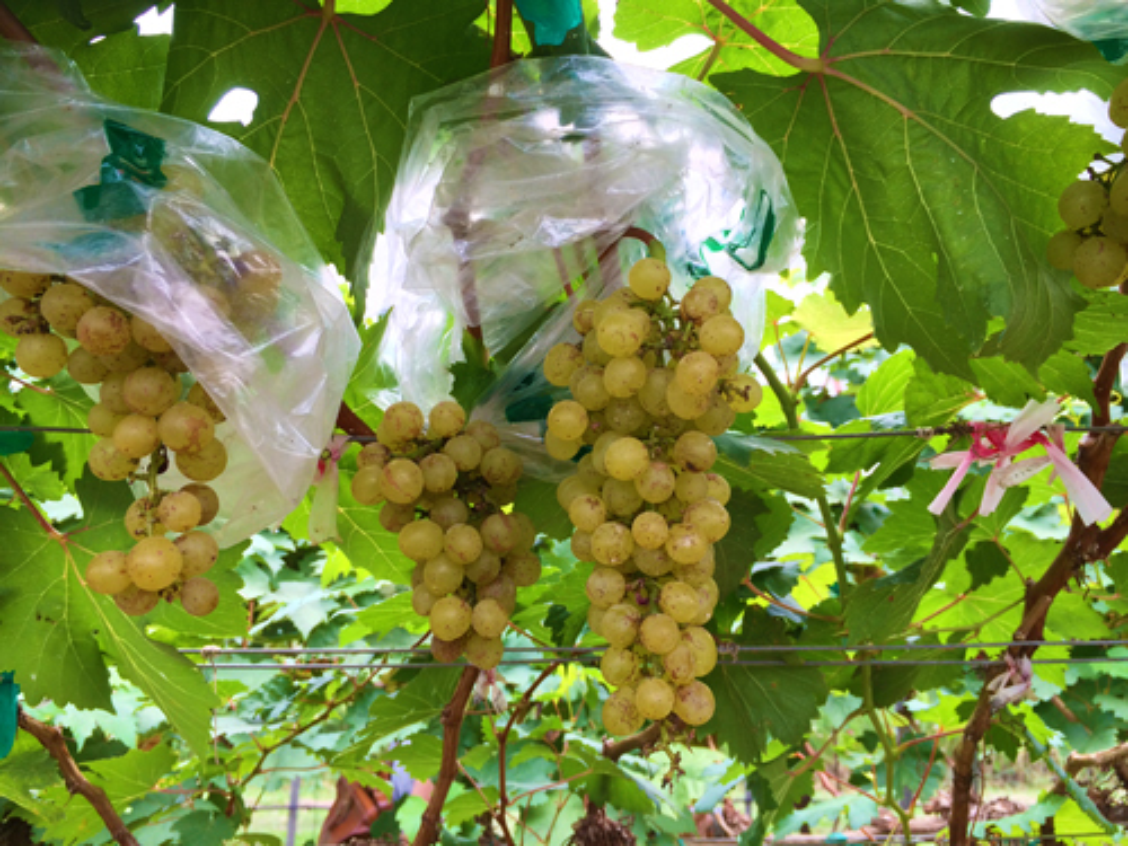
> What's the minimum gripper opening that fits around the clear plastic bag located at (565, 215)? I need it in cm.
Width-wise, the clear plastic bag located at (565, 215) comes in at 18.8 cm.
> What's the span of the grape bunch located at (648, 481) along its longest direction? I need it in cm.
The actual length of the grape bunch located at (648, 481) is close to 19.0 cm.
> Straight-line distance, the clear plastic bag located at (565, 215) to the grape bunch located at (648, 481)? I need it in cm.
Going straight from the clear plastic bag located at (565, 215) to the grape bunch located at (648, 481) covers 14.4 cm.
